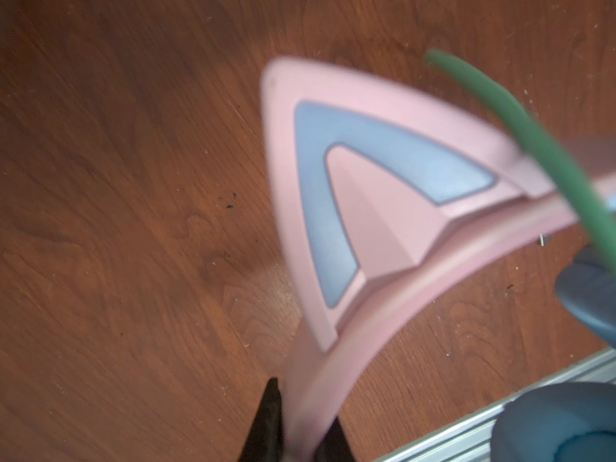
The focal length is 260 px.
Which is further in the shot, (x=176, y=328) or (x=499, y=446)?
(x=176, y=328)

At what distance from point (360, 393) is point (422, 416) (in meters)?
0.08

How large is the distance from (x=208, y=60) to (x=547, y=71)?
9.08 inches

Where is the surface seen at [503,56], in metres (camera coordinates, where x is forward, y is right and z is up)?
(0.186, 0.132, 0.110)

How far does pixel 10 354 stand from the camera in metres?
0.19

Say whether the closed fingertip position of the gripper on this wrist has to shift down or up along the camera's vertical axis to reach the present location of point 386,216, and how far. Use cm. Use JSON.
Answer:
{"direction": "up", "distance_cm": 5.6}

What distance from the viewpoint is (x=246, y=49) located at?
0.524 feet

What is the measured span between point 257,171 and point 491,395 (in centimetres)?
32.1

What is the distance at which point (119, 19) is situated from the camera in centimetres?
14.6

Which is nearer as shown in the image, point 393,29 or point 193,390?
point 393,29

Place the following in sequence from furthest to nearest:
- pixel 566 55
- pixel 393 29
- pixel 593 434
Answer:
pixel 566 55 → pixel 393 29 → pixel 593 434

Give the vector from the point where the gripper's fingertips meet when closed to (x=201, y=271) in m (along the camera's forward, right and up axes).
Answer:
(0.100, -0.076, 0.025)

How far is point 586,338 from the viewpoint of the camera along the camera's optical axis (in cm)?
27.6

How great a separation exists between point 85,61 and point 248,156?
0.339 ft

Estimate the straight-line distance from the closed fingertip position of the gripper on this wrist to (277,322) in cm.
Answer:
12.5

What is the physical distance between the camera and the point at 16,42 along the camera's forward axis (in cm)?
14.1

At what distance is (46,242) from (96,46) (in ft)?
0.41

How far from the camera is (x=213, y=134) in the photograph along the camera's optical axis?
0.555 feet

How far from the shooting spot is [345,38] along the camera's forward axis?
6.58 inches

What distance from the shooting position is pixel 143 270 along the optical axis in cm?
18.6

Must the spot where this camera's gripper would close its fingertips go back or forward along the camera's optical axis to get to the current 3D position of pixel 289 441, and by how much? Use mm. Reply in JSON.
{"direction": "back", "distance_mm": 30}

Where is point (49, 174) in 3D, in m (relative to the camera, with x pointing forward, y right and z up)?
(0.160, -0.166, 0.034)

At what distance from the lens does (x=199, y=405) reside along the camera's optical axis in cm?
22.6

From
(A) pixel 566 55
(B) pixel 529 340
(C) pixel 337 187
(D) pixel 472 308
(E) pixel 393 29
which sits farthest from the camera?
(B) pixel 529 340

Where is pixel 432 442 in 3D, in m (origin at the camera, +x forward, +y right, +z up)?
(0.287, 0.137, -0.219)

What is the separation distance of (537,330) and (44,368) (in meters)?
0.44
